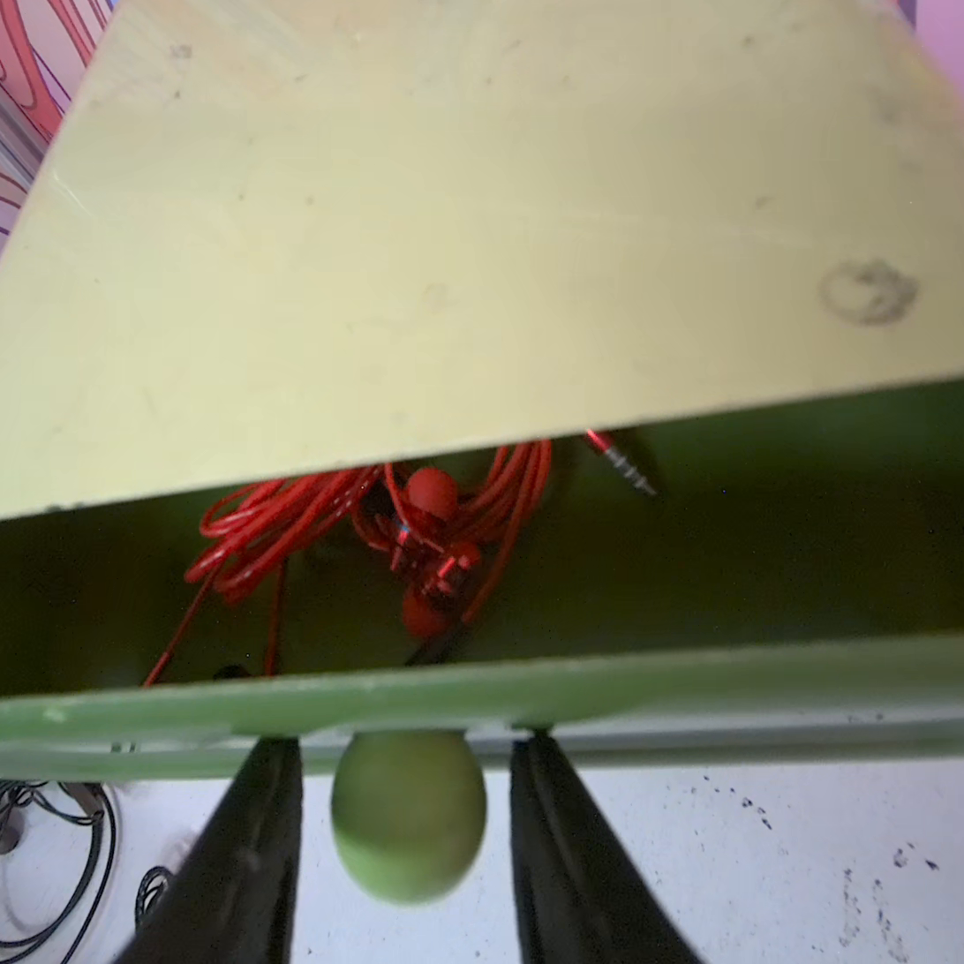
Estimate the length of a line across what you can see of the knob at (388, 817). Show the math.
True size ≈ 2.2 cm
Edges: (331, 817), (485, 817)
Size in the image = 485 - 331 = 154 px
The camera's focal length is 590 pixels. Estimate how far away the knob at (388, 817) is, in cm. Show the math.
Distance = focal length * true size / size in the image = 590 * 2.2 / 154 = 8.4 cm
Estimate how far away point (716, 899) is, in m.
0.220
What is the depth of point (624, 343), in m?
0.077
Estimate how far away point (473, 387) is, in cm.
8.1
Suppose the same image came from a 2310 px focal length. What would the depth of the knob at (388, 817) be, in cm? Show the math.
Distance = focal length * true size / size in the image = 2310 * 2.2 / 154 = 33.0 cm
